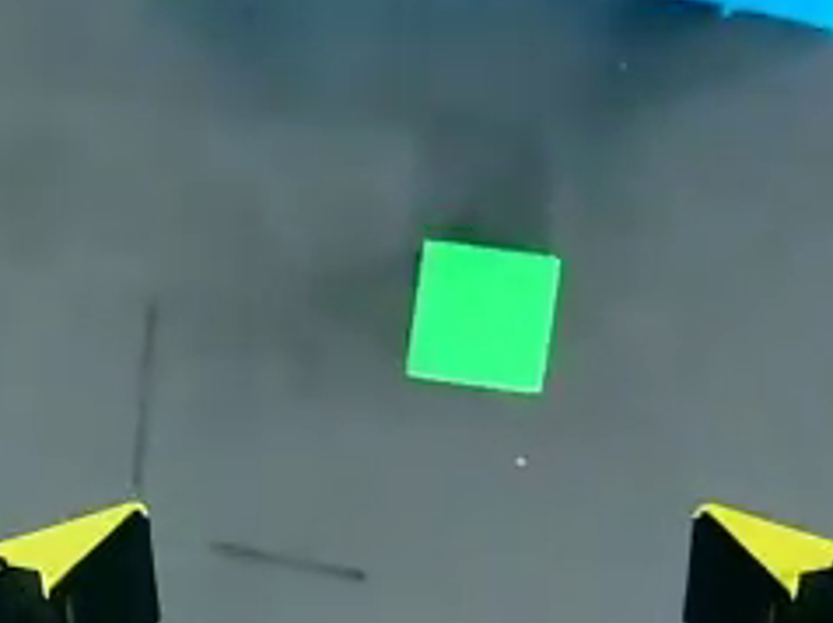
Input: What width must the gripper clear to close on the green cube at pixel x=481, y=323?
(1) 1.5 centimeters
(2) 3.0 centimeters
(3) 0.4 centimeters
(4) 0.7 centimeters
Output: 2
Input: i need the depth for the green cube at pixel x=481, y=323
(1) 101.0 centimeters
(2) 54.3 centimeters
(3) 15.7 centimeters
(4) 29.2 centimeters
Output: 3
